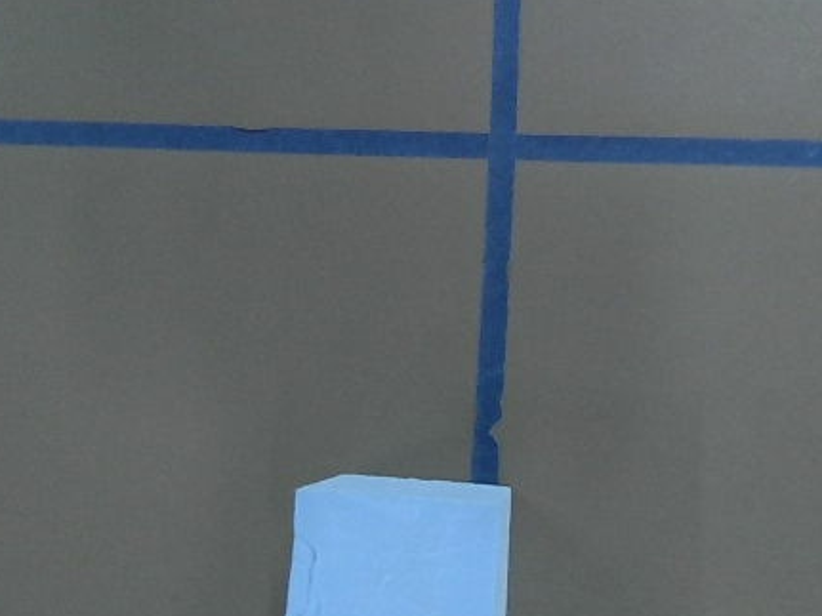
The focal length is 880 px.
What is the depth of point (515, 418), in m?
0.312
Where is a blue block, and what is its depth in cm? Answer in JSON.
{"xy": [399, 561], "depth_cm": 24.6}
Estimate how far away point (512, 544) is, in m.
0.308
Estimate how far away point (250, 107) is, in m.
0.337
